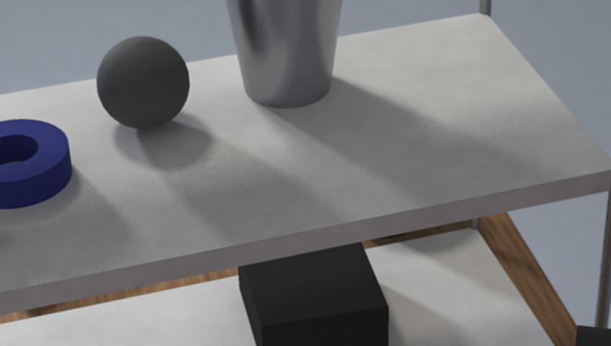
What's the camera's distance to the box at column 315, row 300? 99.0 cm
Which is closer to the camera if you compare the ball at column 143, row 82 and the spot at pixel column 500, row 321? The ball at column 143, row 82
Straight-line distance, the spot at pixel column 500, row 321 to the box at column 315, row 300? 13.7 cm
